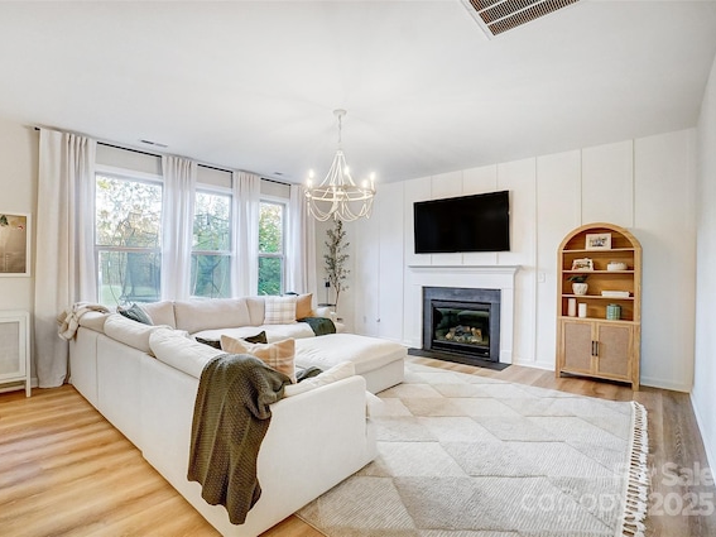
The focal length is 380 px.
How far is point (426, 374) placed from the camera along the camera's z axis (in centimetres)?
442

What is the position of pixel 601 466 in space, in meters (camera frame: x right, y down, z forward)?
(1.53, 1.25, 2.46)

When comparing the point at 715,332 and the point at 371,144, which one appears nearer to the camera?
the point at 715,332

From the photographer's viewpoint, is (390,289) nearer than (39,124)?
No

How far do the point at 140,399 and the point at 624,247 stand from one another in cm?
496

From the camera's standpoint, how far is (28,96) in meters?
3.06

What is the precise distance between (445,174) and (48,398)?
18.1ft

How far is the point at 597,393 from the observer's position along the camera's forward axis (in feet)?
12.8

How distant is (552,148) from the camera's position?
4554mm

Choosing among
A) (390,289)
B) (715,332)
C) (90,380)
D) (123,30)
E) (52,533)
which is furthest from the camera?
(390,289)

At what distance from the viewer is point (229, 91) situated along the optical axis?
2979 mm

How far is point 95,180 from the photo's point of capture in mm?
4170

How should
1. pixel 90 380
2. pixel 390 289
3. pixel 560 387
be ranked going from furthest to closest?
pixel 390 289
pixel 560 387
pixel 90 380

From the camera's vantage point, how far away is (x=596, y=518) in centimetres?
196

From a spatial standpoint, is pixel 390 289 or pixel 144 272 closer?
pixel 144 272

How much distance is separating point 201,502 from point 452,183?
5.02 metres

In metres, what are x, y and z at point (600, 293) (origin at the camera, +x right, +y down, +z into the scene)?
(2.79, 0.29, 4.52)

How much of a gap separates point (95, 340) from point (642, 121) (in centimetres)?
539

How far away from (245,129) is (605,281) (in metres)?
4.37

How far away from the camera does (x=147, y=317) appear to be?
12.1ft

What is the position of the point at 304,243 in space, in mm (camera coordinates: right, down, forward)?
(-899, -422, 6275)

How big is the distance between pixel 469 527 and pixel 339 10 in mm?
2746

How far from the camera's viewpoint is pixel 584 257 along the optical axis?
15.3 ft
